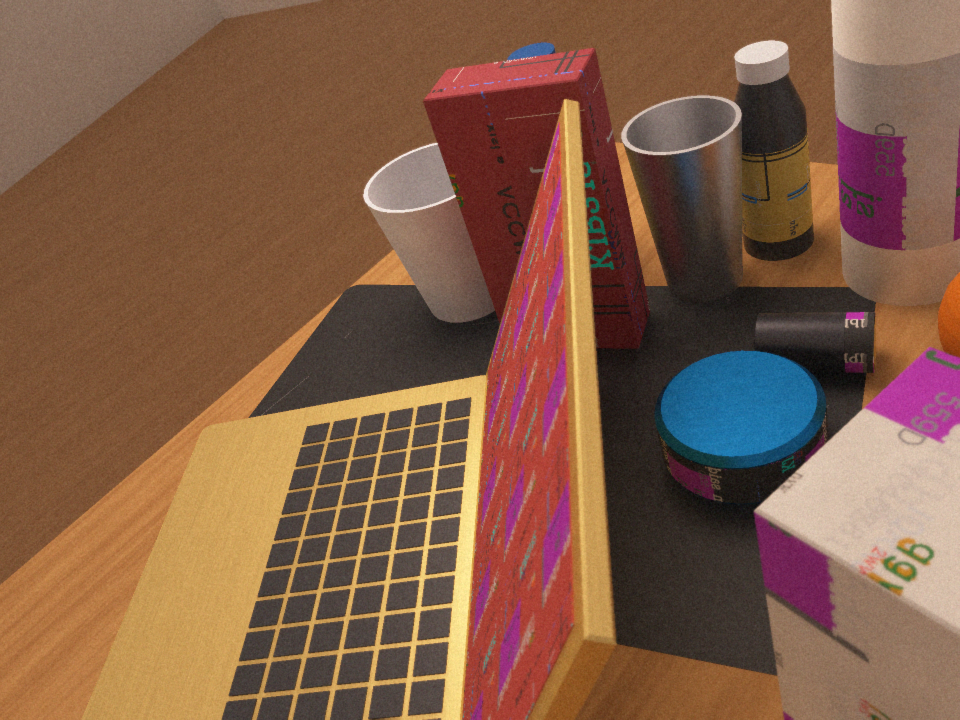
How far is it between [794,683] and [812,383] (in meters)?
0.241

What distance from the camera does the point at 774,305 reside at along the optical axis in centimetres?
55.7

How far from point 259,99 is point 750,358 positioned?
10.367 ft

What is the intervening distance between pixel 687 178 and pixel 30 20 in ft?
12.021

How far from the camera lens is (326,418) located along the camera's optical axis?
22.79 inches

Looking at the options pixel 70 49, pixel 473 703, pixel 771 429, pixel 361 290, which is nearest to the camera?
pixel 473 703

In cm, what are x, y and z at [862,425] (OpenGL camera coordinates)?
(9.0, -1.5, -20.9)

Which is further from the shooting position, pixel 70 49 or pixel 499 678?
pixel 70 49

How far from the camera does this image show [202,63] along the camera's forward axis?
3907mm

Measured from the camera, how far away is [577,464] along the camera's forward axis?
10.15 inches

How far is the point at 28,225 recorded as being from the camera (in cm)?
301.7

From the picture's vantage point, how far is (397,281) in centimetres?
70.6

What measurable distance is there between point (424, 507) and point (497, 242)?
165 millimetres

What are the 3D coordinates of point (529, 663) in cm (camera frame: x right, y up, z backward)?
(1.5, -9.1, -26.8)

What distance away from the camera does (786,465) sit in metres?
0.429

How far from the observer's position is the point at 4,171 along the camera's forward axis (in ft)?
11.000

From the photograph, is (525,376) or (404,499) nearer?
(525,376)
